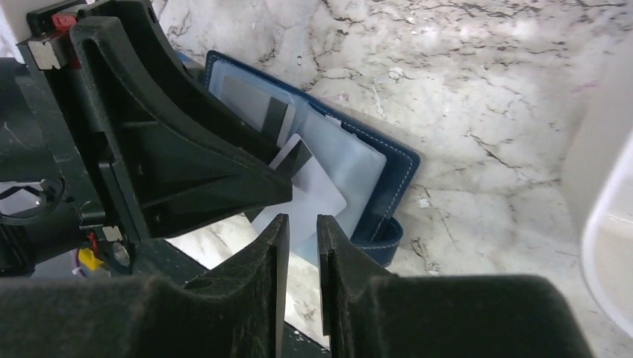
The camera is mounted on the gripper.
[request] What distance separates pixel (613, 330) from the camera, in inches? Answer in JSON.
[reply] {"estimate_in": 6.2}
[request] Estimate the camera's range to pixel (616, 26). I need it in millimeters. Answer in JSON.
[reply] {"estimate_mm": 126}
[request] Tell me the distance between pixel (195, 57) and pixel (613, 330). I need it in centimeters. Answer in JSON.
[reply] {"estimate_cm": 29.8}
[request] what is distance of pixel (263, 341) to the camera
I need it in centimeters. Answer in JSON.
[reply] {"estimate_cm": 7.0}
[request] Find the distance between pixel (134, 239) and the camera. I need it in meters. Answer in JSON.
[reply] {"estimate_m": 0.159}
